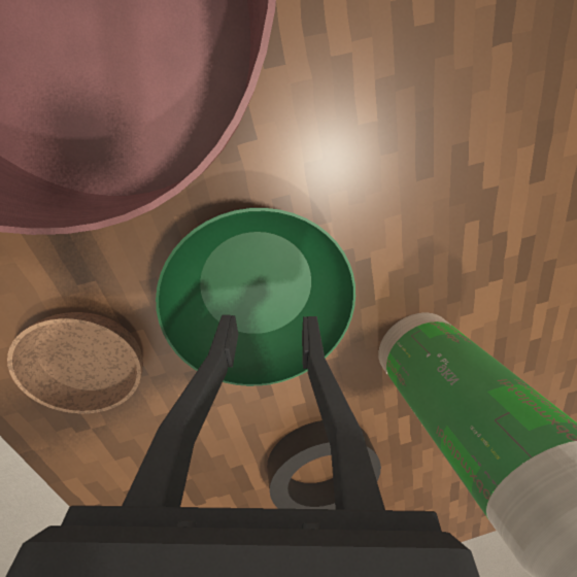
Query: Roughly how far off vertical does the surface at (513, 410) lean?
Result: Approx. 0°.
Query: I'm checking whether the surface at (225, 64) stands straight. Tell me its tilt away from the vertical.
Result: Approx. 90°.
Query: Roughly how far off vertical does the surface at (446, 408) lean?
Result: Approx. 0°.
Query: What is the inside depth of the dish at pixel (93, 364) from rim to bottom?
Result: Approx. 1.6 cm.
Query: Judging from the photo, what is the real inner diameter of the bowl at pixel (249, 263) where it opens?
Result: Approx. 11.6 cm.
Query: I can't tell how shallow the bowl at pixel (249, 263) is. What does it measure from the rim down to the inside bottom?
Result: Approx. 3.4 cm.
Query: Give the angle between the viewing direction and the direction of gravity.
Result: Approx. 26°.
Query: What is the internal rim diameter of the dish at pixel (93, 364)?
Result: Approx. 7.3 cm.
